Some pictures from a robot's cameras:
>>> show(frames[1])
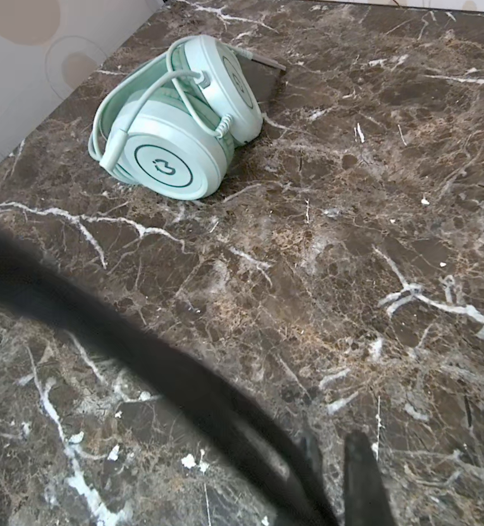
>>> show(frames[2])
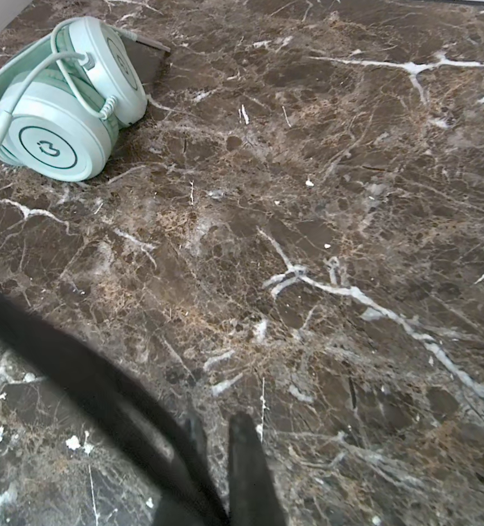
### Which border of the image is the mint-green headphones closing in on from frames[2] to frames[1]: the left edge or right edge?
right edge

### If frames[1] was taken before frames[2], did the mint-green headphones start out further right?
yes

